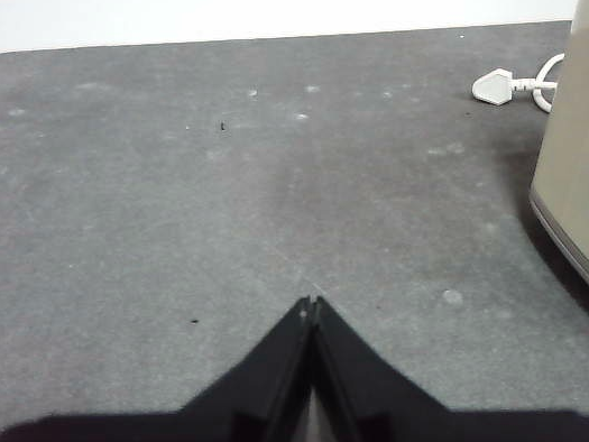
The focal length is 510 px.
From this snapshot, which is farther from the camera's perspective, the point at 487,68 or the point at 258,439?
the point at 487,68

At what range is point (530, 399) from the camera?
0.232 meters

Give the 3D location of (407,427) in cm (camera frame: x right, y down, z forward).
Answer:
(1.2, 2.2, 5.5)

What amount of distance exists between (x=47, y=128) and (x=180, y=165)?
0.163m

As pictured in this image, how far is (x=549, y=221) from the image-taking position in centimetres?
30.0

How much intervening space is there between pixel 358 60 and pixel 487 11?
245mm

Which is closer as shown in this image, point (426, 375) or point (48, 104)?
point (426, 375)

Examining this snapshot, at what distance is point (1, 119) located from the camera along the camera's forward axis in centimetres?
52.0

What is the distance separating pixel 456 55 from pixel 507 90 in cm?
15.0

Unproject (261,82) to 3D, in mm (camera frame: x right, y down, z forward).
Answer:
(-37, -158, 579)

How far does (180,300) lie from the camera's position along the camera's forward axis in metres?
0.296

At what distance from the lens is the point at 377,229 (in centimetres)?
34.2

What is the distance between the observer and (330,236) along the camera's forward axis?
13.33 inches

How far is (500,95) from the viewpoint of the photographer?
1.629 ft

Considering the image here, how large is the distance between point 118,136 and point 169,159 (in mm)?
74

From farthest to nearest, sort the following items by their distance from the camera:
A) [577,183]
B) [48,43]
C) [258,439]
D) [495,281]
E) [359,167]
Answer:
[48,43], [359,167], [495,281], [577,183], [258,439]

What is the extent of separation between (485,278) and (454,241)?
3.7cm

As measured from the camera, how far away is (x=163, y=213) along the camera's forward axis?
0.369 meters

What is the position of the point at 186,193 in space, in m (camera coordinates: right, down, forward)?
(-0.082, -0.021, 0.391)

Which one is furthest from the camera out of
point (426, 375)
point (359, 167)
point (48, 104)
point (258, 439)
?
point (48, 104)

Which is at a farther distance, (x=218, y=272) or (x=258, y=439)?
(x=218, y=272)

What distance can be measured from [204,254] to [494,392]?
186 mm

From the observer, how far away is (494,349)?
0.256 metres
